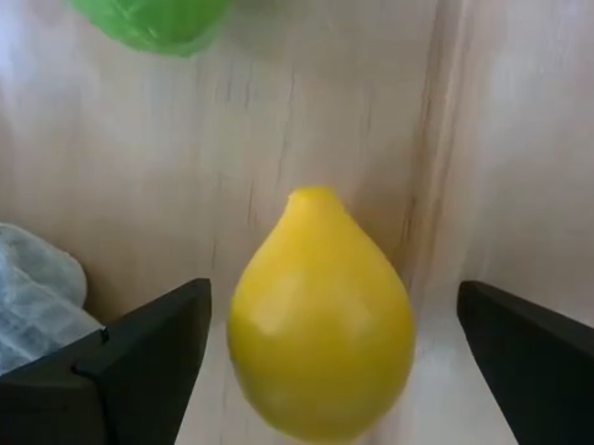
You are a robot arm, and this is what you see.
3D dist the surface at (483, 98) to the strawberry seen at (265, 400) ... Not visible.
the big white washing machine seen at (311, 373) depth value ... No big white washing machine visible.
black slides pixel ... Not visible.
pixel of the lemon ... (321, 328)
